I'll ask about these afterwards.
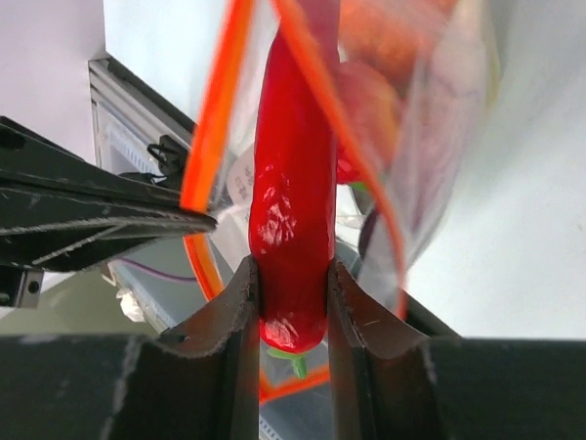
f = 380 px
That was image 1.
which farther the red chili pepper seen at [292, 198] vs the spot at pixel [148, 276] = The spot at pixel [148, 276].
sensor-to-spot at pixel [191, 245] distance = 20 centimeters.
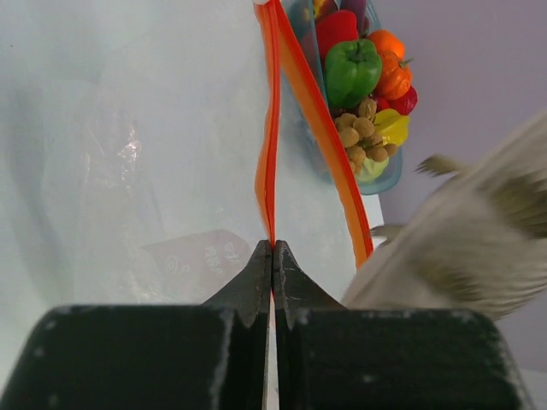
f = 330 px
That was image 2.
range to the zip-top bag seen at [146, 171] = 34 centimeters.
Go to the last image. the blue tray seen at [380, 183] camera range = 59 centimeters.
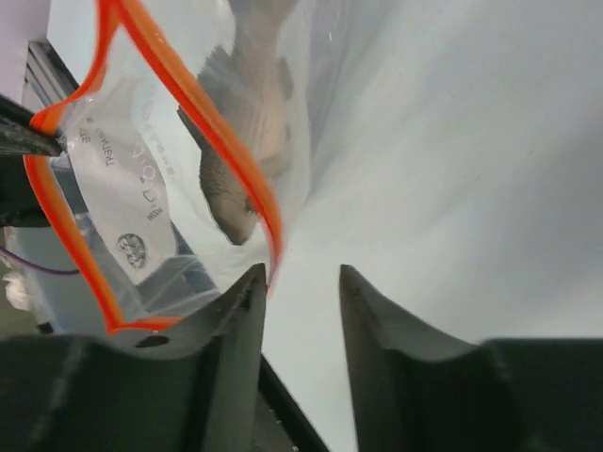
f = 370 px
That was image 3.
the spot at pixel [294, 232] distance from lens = 35 centimeters.
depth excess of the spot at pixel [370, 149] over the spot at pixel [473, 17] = 6 centimeters.
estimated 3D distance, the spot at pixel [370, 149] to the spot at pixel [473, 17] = 11 centimeters.
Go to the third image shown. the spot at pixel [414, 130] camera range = 26 centimeters.
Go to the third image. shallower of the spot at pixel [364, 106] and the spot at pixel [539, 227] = The spot at pixel [539, 227].
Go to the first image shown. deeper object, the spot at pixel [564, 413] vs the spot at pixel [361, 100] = The spot at pixel [361, 100].
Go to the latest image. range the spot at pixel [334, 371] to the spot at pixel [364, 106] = 24 centimeters.
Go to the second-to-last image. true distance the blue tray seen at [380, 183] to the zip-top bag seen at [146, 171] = 40 centimeters.
